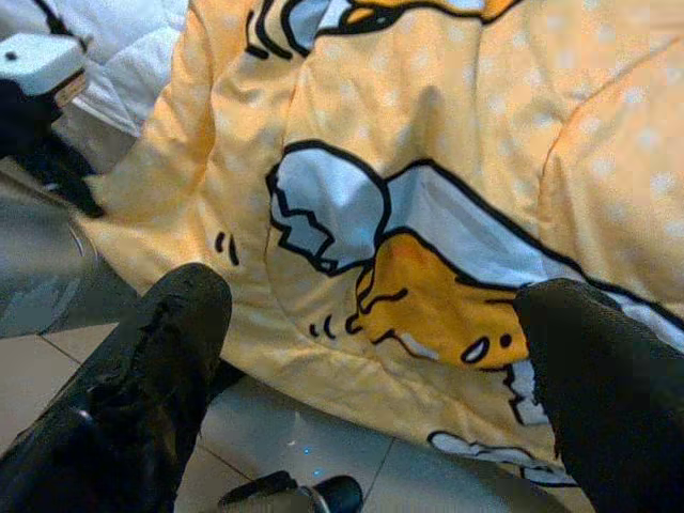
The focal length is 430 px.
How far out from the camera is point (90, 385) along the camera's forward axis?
0.194ft

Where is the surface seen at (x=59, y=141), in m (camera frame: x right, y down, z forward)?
(-0.195, -0.077, 0.297)

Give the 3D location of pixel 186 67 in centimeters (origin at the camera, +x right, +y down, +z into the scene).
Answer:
(-11.5, -13.7, 31.9)

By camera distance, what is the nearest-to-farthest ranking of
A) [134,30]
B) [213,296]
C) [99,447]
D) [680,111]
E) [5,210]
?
1. [99,447]
2. [213,296]
3. [680,111]
4. [5,210]
5. [134,30]

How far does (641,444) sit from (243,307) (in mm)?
330

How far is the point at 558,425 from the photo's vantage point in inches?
3.38

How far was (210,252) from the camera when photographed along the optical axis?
32.9cm

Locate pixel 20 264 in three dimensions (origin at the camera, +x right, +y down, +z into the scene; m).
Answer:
(-0.212, 0.008, 0.284)

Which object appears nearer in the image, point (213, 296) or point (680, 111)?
point (213, 296)

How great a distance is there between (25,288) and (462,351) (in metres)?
0.305

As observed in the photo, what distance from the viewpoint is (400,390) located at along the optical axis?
394 millimetres

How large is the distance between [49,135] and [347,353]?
28.3 cm

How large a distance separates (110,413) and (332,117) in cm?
24.8

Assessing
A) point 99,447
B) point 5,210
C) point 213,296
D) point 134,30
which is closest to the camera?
point 99,447

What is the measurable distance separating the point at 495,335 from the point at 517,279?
45 millimetres

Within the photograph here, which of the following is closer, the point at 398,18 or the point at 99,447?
the point at 99,447

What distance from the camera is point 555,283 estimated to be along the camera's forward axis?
9.4 centimetres

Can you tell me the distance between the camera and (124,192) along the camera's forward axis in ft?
1.091

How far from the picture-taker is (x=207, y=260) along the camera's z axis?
1.081 ft

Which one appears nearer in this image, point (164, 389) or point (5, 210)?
point (164, 389)

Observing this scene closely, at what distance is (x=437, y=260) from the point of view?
293mm

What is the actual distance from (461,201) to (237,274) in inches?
7.01

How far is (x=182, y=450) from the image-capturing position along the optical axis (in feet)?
0.233
